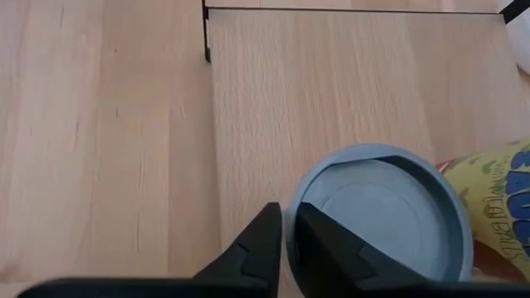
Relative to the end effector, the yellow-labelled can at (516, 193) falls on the right.
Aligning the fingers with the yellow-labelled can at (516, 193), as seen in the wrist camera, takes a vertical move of 9 millimetres up.
